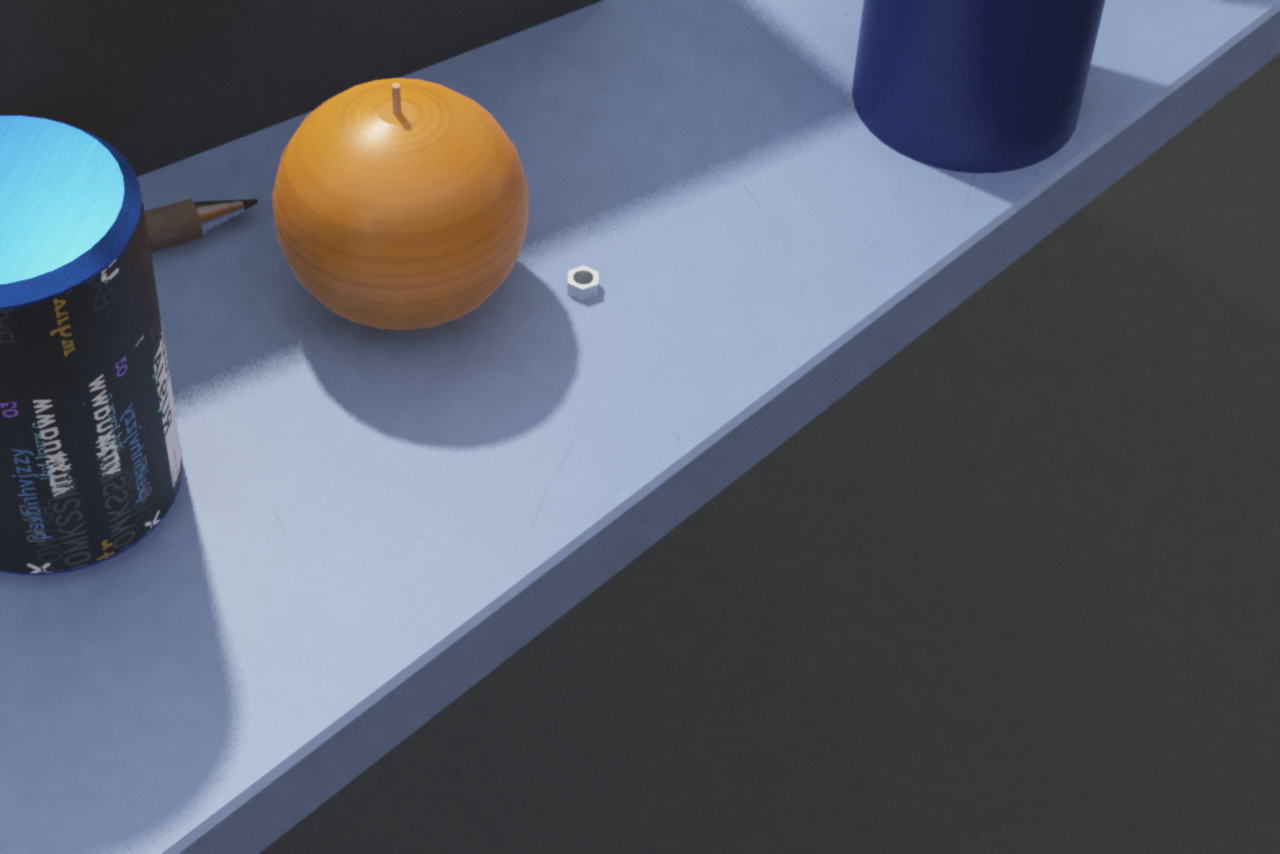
> Estimate depth: the nut seen at (583, 277). Roughly is fine. Tell me briefly.
Estimated at 0.73 m.
> From the camera, how far is the point at (715, 236)? Roughly is fine. Tell me briefly.
0.75 m.
> Tell me how far into the scene the point at (721, 729) sits, measured from the camera. Roughly is fine. Answer in a sentence.
The point at (721, 729) sits about 1.40 m away.
> I'd like to know how much farther the point at (929, 431) is than the point at (196, 445) from where the camera is. Roughly is fine. Tell me briefly.
Something like 0.90 m.
